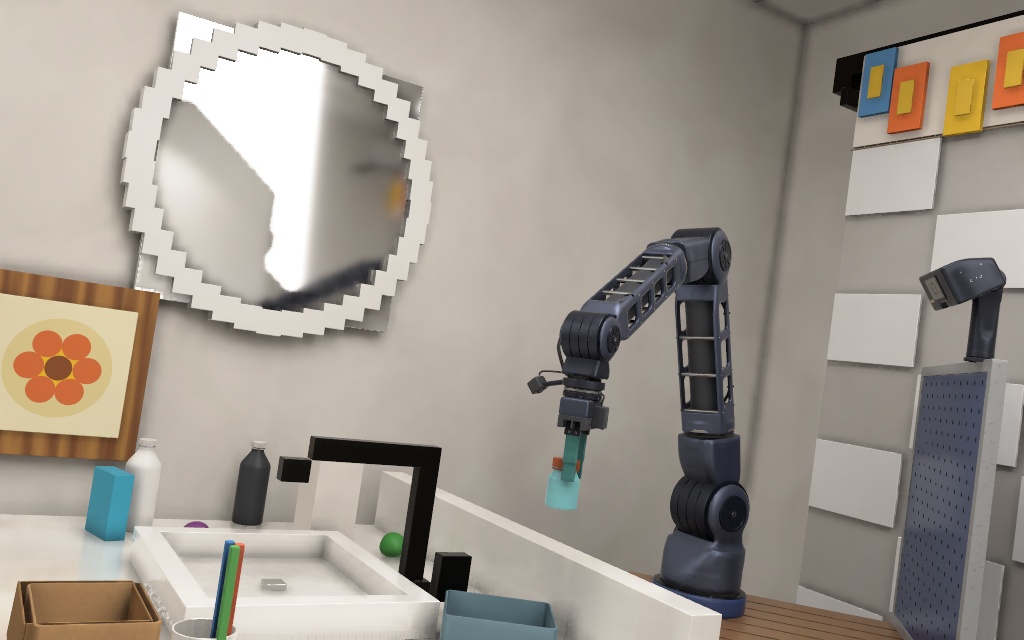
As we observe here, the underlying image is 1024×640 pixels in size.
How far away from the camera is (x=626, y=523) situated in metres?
2.756

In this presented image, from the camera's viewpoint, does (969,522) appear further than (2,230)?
No

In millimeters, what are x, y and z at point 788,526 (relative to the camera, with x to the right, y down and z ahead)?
(883, 659, 2840)

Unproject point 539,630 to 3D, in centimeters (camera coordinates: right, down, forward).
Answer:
(4.3, 48.1, 137.8)

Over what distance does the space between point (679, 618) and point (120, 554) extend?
104.4 cm

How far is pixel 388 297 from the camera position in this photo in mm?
2282

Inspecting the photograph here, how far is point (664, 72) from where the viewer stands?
2.771m

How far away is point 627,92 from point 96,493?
182.1 centimetres

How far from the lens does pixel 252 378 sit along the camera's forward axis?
84.62 inches

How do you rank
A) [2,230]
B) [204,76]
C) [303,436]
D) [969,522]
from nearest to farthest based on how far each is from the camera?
1. [969,522]
2. [2,230]
3. [204,76]
4. [303,436]

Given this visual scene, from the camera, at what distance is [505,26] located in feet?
8.119

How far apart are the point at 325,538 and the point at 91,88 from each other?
110.3 centimetres

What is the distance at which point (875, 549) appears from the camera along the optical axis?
2.183 m

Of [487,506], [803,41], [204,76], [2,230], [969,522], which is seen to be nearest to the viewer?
[969,522]

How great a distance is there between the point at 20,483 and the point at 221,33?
1.084m

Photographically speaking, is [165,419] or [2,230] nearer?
[2,230]

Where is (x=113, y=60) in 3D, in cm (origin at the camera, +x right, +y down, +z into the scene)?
(-88.2, -57.4, 196.8)

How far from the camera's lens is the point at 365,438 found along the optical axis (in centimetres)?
230.4

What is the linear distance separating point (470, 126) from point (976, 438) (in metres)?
1.475

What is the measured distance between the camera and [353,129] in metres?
2.219

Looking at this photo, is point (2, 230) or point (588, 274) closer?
point (2, 230)

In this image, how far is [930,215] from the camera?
218.8 centimetres

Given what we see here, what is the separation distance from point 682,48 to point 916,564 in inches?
66.70
